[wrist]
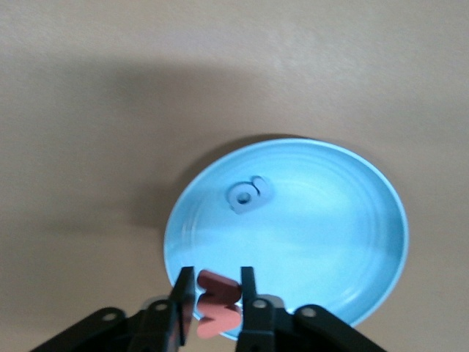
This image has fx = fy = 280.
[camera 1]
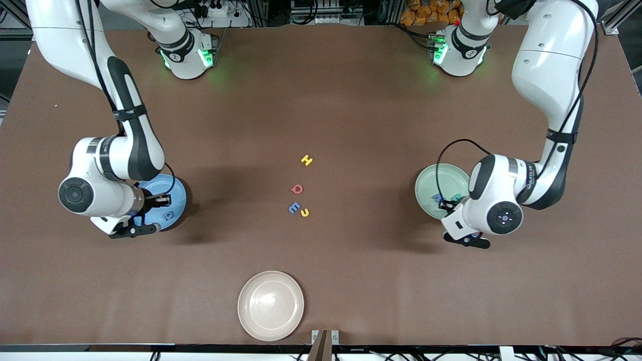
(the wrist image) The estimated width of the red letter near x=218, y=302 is 20 millimeters.
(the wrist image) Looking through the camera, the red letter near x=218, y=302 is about 145 millimeters away.
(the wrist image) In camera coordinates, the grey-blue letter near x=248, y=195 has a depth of 228 millimeters.
